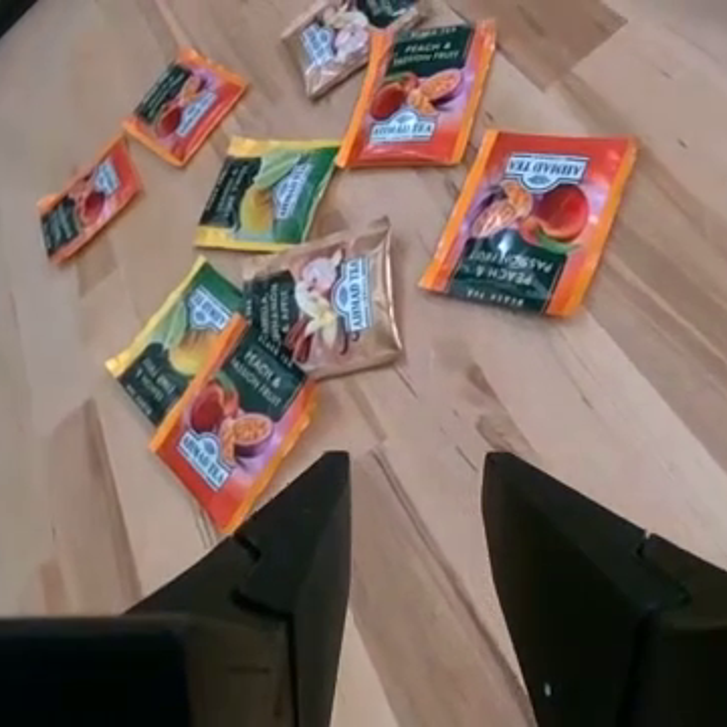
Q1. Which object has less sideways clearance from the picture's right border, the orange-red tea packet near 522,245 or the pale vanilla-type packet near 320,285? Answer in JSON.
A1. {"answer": "the orange-red tea packet"}

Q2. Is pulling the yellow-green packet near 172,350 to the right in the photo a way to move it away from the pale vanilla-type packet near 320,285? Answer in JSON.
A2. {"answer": "no"}

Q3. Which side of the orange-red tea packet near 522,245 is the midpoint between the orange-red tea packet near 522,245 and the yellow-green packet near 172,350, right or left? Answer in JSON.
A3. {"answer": "left"}

